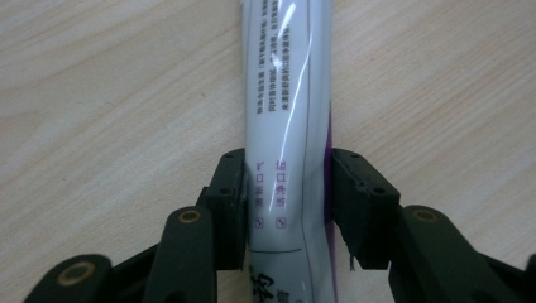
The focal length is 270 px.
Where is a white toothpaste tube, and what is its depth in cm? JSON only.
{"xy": [285, 24], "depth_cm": 8.7}
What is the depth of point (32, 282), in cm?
10.3
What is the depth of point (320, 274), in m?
0.080
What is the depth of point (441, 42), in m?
0.121
